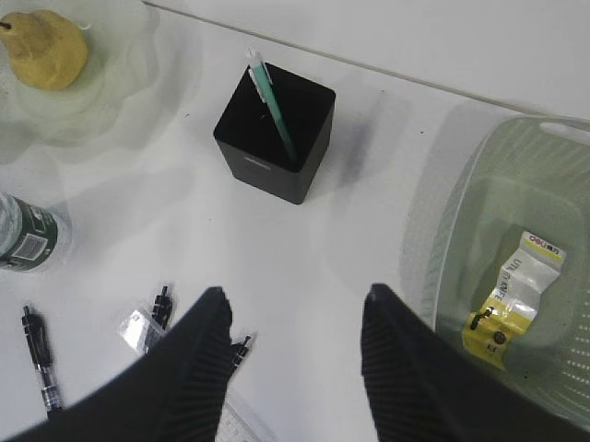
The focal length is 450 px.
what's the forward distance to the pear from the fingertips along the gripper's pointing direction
34.3 centimeters
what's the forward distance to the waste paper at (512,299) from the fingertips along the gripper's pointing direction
20.6 centimeters
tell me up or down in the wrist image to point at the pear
up
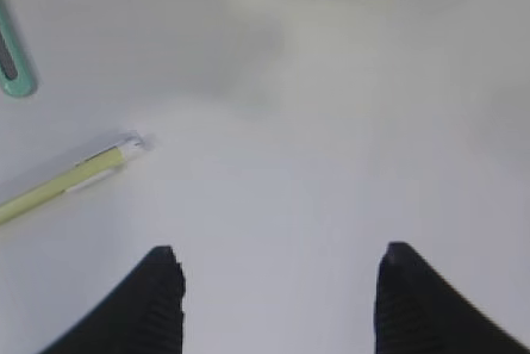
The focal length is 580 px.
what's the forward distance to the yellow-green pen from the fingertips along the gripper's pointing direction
17.4 centimeters
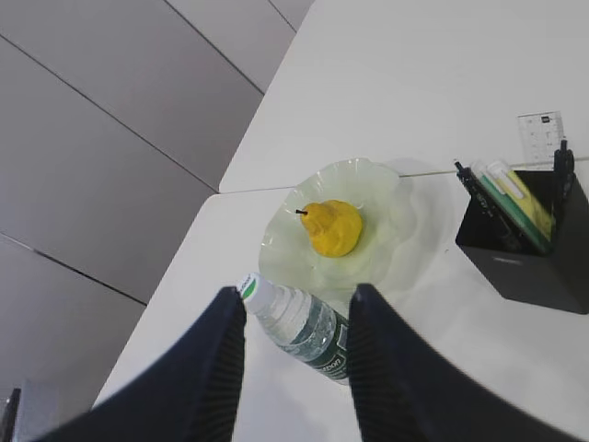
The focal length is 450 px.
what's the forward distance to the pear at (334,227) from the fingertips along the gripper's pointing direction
39.3 centimeters
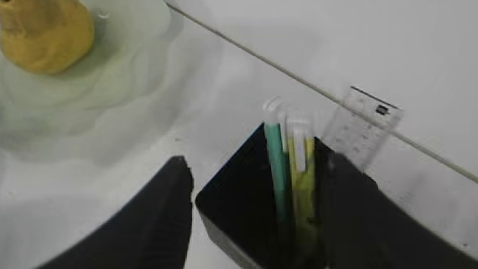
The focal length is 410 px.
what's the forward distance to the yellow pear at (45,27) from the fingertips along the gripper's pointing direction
22.0 centimeters
